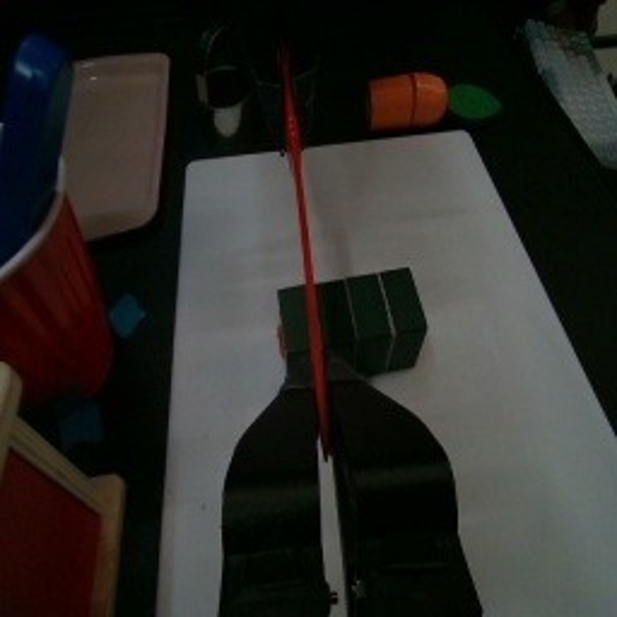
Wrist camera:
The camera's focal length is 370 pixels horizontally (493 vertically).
Operator: How far would I have to move to get from the surface at (596, 391) to the spot located at (355, 319) in a straight line? Use a full sentence.
Robot: The vector from the surface at (596, 391) to the spot located at (355, 319) has a length of 15.7 cm.
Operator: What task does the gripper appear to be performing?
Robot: Holding a thin red object
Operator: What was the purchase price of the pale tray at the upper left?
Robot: The price of the tray cannot be determined from the photo.
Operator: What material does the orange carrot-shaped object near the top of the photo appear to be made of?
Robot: Painted wood, apparently
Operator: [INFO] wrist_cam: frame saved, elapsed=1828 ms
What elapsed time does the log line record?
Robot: 1828 ms
